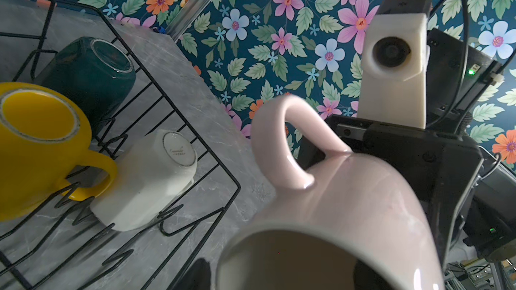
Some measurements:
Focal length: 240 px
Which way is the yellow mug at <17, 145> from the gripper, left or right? Left.
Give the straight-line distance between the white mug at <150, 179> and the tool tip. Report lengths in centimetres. 22.6 centimetres.
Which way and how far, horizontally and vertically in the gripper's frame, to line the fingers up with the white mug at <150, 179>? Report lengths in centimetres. 14.9 centimetres left / 7.6 centimetres down.
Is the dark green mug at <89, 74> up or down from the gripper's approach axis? Up.
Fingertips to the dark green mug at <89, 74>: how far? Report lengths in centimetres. 29.3 centimetres.
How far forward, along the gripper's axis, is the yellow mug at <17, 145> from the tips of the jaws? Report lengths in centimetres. 9.9 centimetres.
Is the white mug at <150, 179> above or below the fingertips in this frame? Above.
